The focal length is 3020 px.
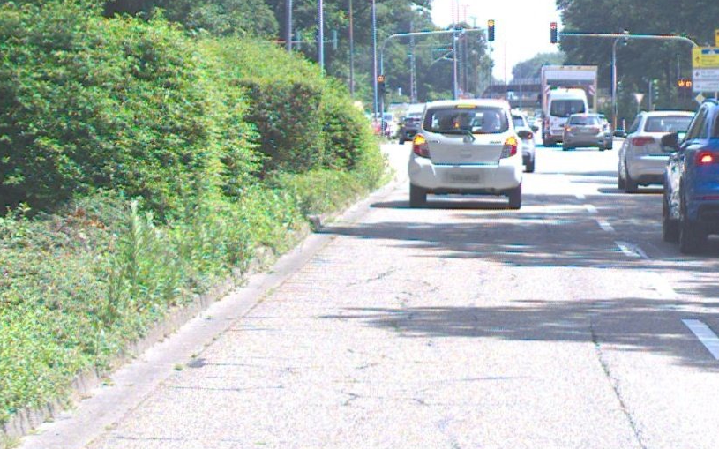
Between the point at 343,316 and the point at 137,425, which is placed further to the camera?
the point at 343,316

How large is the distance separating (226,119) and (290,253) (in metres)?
1.77

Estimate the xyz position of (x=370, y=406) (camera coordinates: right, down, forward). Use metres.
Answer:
(0.06, 0.89, 14.90)

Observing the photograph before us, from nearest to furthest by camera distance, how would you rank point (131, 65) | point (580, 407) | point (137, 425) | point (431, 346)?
point (137, 425), point (580, 407), point (431, 346), point (131, 65)

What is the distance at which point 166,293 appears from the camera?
61.1 feet

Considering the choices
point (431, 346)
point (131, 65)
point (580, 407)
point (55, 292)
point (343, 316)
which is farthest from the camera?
point (131, 65)

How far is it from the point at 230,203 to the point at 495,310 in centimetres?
411

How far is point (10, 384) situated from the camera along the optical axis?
41.8ft

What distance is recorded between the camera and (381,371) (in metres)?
17.1

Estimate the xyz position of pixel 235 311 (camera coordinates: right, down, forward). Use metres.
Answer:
(-0.88, 0.61, 21.44)

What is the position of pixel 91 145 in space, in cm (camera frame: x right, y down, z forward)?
(-235, -69, 2660)

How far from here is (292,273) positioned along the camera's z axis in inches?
1027

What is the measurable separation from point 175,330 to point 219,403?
307 cm

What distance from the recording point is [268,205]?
3012cm

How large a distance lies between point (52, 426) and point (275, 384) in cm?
297

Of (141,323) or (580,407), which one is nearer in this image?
(580,407)

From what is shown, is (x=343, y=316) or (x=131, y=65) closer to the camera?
(x=343, y=316)

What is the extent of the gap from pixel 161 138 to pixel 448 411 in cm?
1265

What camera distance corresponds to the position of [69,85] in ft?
87.6

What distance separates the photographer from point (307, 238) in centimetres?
2933

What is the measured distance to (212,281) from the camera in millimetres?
21492

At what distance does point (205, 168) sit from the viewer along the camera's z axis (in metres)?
27.7

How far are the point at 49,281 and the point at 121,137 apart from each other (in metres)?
9.29
